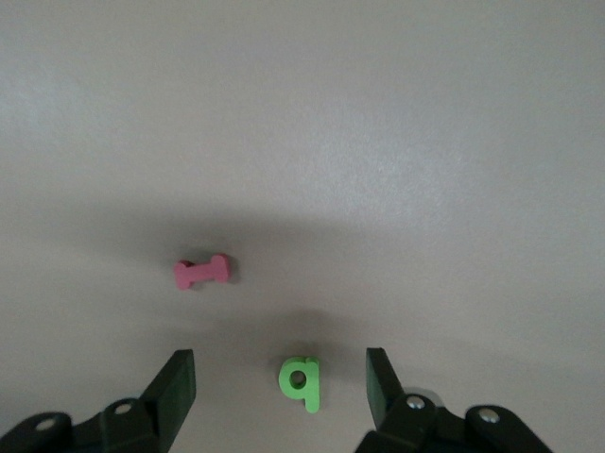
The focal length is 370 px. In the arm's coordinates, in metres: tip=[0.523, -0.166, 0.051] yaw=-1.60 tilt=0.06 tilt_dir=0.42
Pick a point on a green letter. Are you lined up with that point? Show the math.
Green letter: pixel (300, 383)
Going straight down, the gripper lands at: (288, 319)
Offset right in the picture: about 0.007 m
Offset up in the picture: about -0.040 m
Picture right, in the arm's axes = (cos(yaw), sin(yaw)) = (cos(-1.60), sin(-1.60)) = (-0.029, -1.000)
Picture up, in the arm's axes = (-sin(yaw), cos(yaw)) = (1.000, -0.029)
Move = offset right * picture right + offset up * picture up = 0.007 * (-0.029, -1.000) + (-0.040) * (1.000, -0.029) = (-0.040, -0.006) m
Goal = tip + move = (0.523, -0.166) + (-0.040, -0.006) = (0.483, -0.172) m
Length of the move = sqrt((-0.040)^2 + (-0.006)^2) = 0.040 m
Lined up (within 0.02 m)? 0.040 >= 0.02, so no
